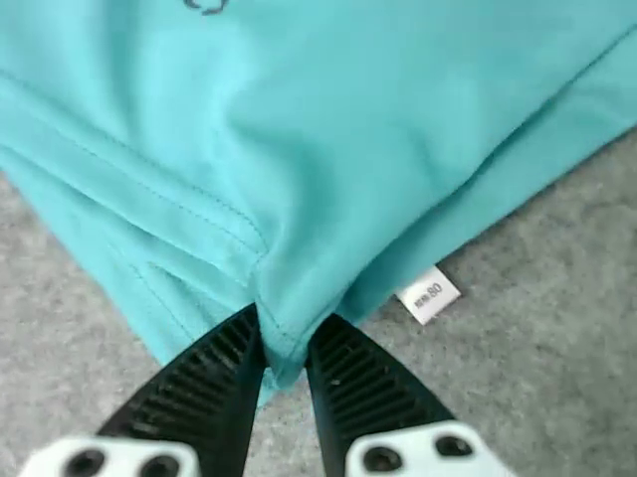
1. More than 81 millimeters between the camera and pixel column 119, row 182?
yep
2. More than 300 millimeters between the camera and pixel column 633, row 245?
nope
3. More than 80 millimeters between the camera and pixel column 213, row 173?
yep
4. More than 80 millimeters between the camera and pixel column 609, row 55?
yep
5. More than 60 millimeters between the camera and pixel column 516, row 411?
yep
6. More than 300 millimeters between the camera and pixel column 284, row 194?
nope
